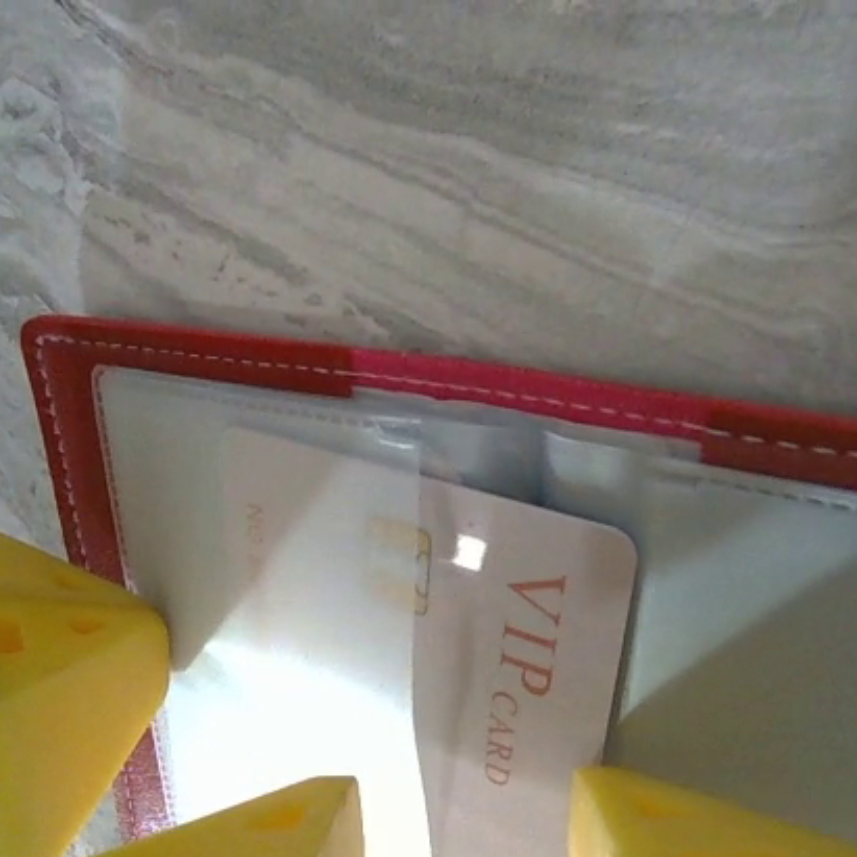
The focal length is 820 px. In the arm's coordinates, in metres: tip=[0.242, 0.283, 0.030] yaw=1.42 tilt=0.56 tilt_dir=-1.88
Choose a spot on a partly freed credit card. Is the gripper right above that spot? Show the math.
Partly freed credit card: at (518, 647)
Spot straight below the gripper: (506, 762)
Gap right in the picture ≈ 0.002 m
Gap up in the picture ≈ 0.016 m
Picture right, in the arm's axes = (cos(yaw), sin(yaw)) = (cos(1.42), sin(1.42)) = (0.150, 0.989)
Picture up, in the arm's axes = (-sin(yaw), cos(yaw)) = (-0.989, 0.150)
Move = gap right * picture right + gap up * picture up = 0.002 * (0.150, 0.989) + 0.016 * (-0.989, 0.150) = (-0.016, 0.004) m
New position = tip + move = (0.242, 0.283) + (-0.016, 0.004) = (0.226, 0.287) m
Length of the move = sqrt((-0.016)^2 + 0.004^2) = 0.016 m
Lined up (within 0.02 m)? 0.016 < 0.02, so yes
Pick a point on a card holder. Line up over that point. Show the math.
Card holder: at (69, 418)
Spot straight below the gripper: (506, 762)
Gap right in the picture ≈ -0.074 m
Gap up in the picture ≈ 0.035 m
Picture right, in the arm's axes = (cos(yaw), sin(yaw)) = (cos(1.42), sin(1.42)) = (0.150, 0.989)
Picture up, in the arm's axes = (-sin(yaw), cos(yaw)) = (-0.989, 0.150)
Move = gap right * picture right + gap up * picture up = -0.074 * (0.150, 0.989) + 0.035 * (-0.989, 0.150) = (-0.046, -0.068) m
New position = tip + move = (0.242, 0.283) + (-0.046, -0.068) = (0.196, 0.215) m
Length of the move = sqrt((-0.046)^2 + (-0.068)^2) = 0.082 m
Lined up to begin with (within 0.02 m)? 0.082 >= 0.02, so no
